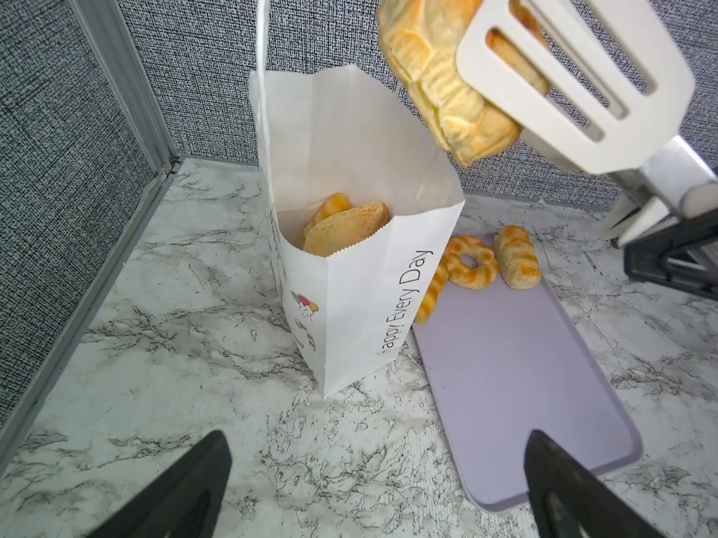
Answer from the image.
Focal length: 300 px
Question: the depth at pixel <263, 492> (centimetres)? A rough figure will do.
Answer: The depth is 33 centimetres.

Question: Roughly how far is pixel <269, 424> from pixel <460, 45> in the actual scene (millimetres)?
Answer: Around 386 millimetres, point to point.

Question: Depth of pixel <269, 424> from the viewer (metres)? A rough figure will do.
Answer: Pixel <269, 424> sits about 0.36 metres away.

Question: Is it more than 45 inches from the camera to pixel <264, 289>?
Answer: No.

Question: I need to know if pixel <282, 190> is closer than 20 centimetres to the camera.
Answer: No.

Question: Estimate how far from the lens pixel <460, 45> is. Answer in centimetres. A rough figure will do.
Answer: Close to 12 centimetres.

